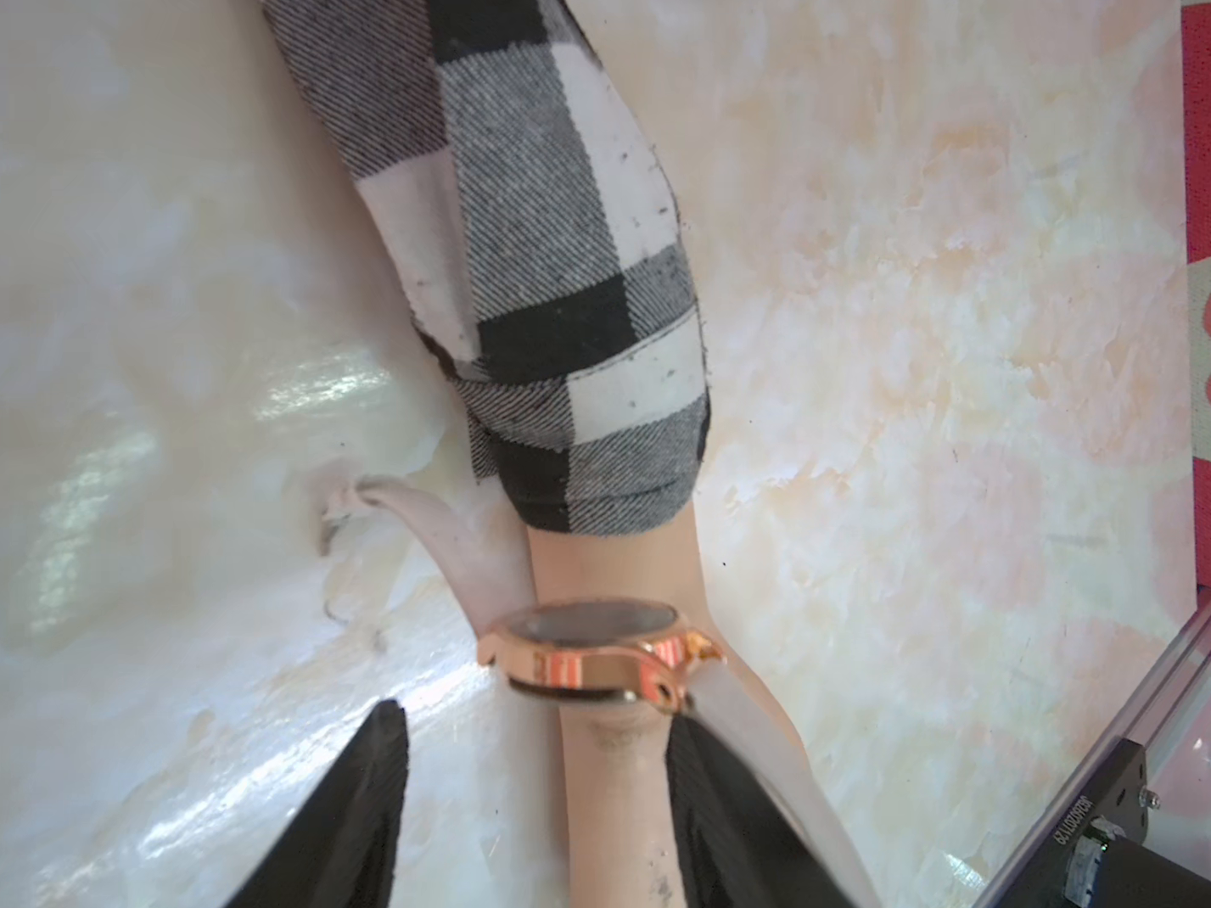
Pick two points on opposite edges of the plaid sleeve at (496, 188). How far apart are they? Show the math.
Actual size ≈ 5.0 cm
Edge pixels: (384, 241), (635, 124)
Size in pixels = √((635 - 384)² + (241 - 124)²) = 277 px
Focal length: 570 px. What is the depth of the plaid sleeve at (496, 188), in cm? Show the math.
Distance = focal length · actual size / size in pixels = 570 · 5.0 / 277 = 10.3 cm
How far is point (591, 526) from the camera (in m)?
0.13
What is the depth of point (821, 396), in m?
0.22
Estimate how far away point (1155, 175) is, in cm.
37.4
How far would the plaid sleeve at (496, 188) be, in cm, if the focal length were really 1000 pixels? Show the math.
Distance = focal length · actual size / size in pixels = 1000 · 5.0 / 277 = 18.1 cm
